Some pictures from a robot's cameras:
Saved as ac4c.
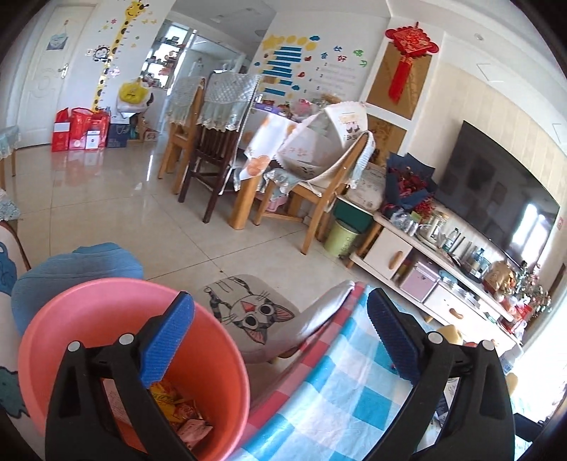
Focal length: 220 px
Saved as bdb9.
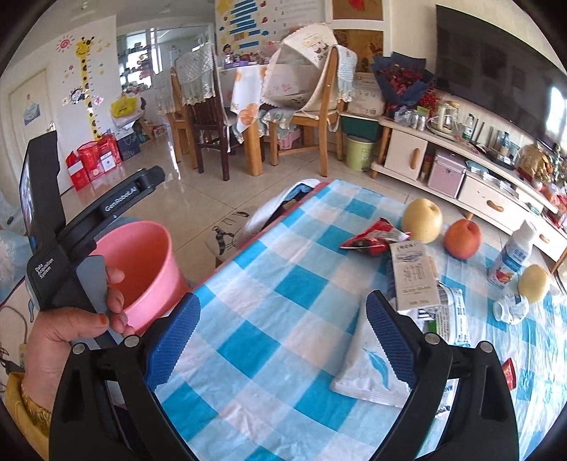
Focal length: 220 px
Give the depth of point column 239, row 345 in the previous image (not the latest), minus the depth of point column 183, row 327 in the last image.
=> 33.2 centimeters
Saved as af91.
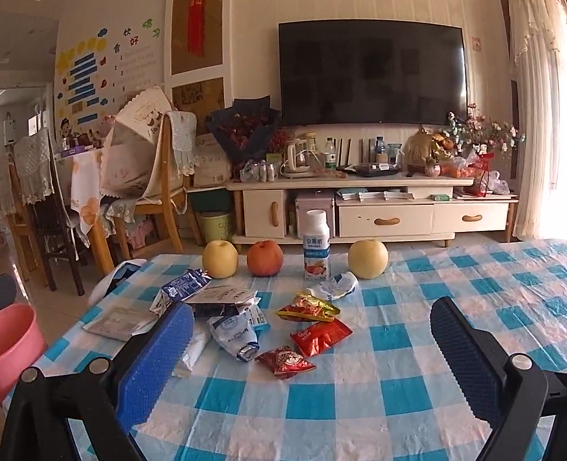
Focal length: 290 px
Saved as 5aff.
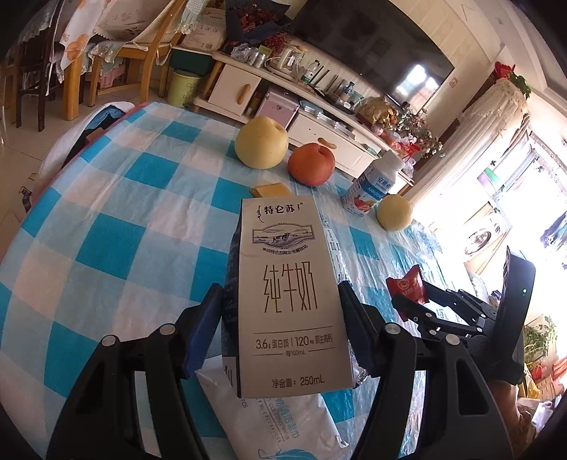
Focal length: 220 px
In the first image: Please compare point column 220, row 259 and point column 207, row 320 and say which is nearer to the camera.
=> point column 207, row 320
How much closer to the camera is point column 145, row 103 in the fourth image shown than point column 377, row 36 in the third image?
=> 117.5 centimeters
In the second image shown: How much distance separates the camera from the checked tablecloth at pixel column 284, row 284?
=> 30.0 centimeters
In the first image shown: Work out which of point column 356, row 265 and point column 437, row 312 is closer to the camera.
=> point column 437, row 312
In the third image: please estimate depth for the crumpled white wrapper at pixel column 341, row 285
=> 51.2 centimeters
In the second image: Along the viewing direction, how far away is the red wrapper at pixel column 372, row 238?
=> 32.2 centimeters
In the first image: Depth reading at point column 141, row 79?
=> 192.4 centimeters
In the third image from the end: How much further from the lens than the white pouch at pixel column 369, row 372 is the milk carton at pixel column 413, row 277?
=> 5.8 centimeters
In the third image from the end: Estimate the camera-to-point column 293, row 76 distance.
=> 113.3 centimeters
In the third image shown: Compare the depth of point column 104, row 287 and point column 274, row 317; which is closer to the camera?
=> point column 274, row 317
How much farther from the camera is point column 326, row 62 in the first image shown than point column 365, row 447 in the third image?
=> 138.0 centimeters
